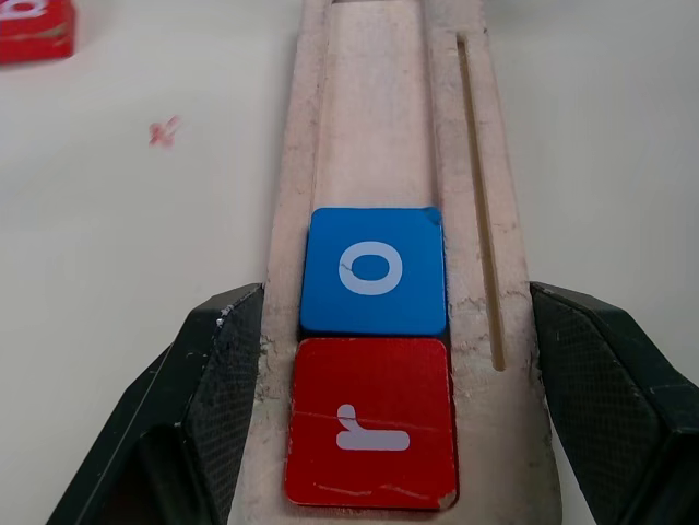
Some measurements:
- Point (407, 188) vs point (547, 475): how much deeper into the scene is the first?
A. 5.2cm
B. 8.5cm
C. 3.2cm
- C
- Measure point (437, 331) to point (547, 475), straight line.
A. 6.4cm
B. 1.6cm
C. 3.2cm
- C
- how far away is point (462, 410) from the camera in this shot
A. 1.7cm
B. 3.8cm
C. 8.3cm
D. 0.8cm
- C
- Would you say point (437, 331) lies more than 20cm from where the camera is?
A. Yes
B. No
- B
- What's the range from the camera to point (343, 485)?
A. 7.5cm
B. 3.6cm
- A
- Camera distance of point (295, 373)?
A. 16.7cm
B. 8.4cm
- B
- Give the depth of point (611, 384) relative to the camera.
A. 3.7cm
B. 6.7cm
- B
